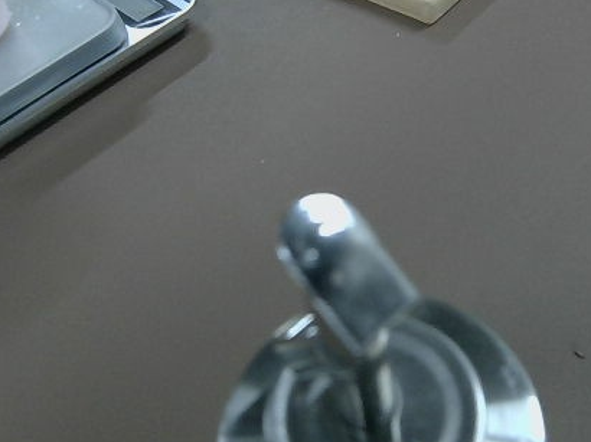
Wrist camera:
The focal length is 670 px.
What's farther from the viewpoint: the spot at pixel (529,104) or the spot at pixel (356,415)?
the spot at pixel (529,104)

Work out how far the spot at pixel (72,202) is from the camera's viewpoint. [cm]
38.0 centimetres

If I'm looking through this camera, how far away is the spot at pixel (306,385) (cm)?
18.4 centimetres

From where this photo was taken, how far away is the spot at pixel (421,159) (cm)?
34.9 centimetres

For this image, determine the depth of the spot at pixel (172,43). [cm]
45.2 centimetres

